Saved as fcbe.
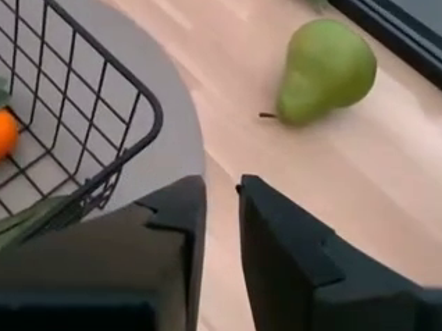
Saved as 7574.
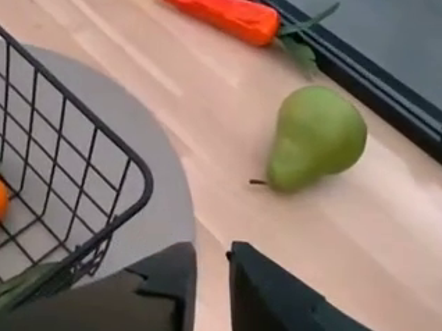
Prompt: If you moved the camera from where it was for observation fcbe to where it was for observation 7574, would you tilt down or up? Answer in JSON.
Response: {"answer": "up"}

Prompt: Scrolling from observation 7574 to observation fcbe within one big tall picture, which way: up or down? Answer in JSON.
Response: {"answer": "down"}

